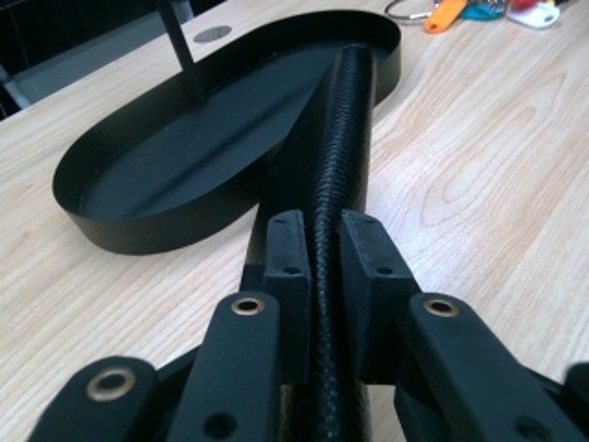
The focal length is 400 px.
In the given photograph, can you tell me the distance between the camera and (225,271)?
0.716ft

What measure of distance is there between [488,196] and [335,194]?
0.408ft

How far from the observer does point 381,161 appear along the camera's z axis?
25.7 centimetres

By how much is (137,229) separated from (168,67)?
11.49 inches

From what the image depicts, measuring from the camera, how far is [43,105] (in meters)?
0.441

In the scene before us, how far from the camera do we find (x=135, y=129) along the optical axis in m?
0.326

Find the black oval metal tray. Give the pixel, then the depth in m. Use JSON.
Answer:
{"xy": [168, 221], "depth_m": 0.222}

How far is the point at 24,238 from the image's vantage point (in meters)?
0.273

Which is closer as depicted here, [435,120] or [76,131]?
[435,120]

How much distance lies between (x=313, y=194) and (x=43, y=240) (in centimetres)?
22.3

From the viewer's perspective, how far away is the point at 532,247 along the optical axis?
192 mm

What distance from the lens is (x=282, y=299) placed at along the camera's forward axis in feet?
0.257

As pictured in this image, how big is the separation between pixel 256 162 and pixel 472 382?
0.633 feet

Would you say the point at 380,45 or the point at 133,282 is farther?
the point at 380,45

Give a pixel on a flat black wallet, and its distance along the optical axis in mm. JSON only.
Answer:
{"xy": [332, 146], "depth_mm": 158}

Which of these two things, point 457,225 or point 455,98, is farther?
point 455,98

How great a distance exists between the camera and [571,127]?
0.244m

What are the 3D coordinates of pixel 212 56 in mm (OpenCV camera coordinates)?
(-74, -148, 357)

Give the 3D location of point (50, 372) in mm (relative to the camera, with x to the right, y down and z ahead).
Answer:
(-122, 76, 194)
